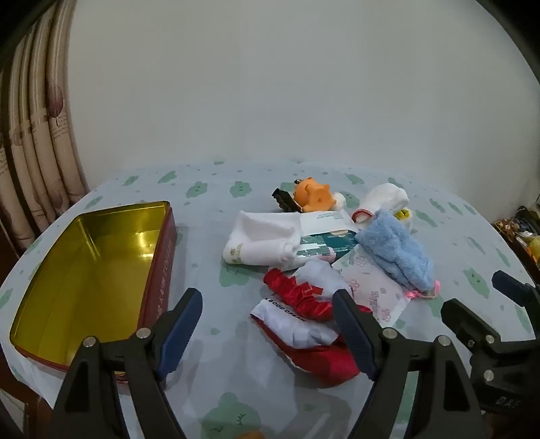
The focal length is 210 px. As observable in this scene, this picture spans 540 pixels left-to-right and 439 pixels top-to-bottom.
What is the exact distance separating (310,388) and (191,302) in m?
0.113

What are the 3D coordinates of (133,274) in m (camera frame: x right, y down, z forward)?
(-0.166, 0.052, 0.218)

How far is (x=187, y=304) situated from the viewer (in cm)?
9.1

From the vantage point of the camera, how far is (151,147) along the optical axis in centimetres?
51.7

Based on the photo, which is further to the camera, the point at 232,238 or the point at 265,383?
the point at 232,238

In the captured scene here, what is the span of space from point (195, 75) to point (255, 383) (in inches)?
23.70

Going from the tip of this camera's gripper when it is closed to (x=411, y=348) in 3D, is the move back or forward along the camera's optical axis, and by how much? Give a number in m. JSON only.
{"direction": "back", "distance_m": 0.074}

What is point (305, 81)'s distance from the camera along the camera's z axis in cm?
39.9

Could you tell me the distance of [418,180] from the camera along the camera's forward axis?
0.512m

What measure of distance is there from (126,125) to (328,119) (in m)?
0.589

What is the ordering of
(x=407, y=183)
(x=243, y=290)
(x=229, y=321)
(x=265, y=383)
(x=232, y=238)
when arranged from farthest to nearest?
1. (x=407, y=183)
2. (x=232, y=238)
3. (x=243, y=290)
4. (x=229, y=321)
5. (x=265, y=383)

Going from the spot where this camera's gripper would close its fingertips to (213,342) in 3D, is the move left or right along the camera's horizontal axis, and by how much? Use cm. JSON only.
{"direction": "left", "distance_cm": 4.5}

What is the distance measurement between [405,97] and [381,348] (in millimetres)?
614

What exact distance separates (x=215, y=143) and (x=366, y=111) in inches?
16.17

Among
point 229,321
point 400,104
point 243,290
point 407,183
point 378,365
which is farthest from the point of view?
point 407,183

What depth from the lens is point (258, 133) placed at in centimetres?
49.2

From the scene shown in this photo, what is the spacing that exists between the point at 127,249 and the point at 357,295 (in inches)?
11.83

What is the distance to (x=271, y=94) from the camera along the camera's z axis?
426 millimetres

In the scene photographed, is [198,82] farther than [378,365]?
Yes

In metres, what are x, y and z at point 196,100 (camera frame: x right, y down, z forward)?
(-0.181, -0.342, 0.437)

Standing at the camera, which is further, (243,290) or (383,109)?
(383,109)

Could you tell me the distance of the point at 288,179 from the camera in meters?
0.443

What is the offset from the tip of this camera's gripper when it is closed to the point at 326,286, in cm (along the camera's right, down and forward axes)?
(5.4, 1.3, 4.4)

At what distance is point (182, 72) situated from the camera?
386 millimetres

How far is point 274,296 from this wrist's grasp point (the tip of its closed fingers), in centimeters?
6.2

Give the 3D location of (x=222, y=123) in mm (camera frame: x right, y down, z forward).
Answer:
(-113, -282, 476)

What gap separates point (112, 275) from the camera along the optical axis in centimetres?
21.2
